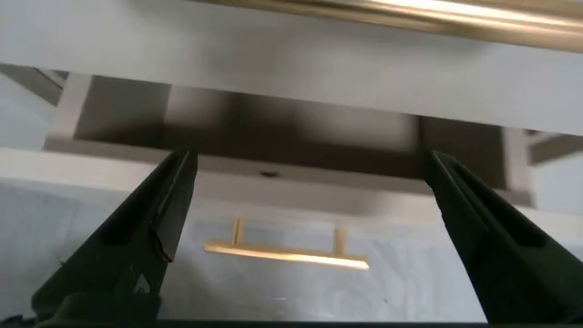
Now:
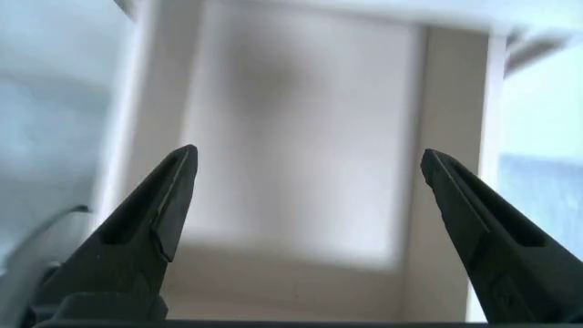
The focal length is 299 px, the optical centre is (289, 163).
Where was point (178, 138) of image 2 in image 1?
hidden
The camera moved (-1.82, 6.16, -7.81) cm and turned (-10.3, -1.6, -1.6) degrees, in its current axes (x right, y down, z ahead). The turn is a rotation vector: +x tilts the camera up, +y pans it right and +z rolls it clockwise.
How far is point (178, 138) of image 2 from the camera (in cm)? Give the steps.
Match in image 1: hidden, so can't triangulate
Depth: about 36.9 cm
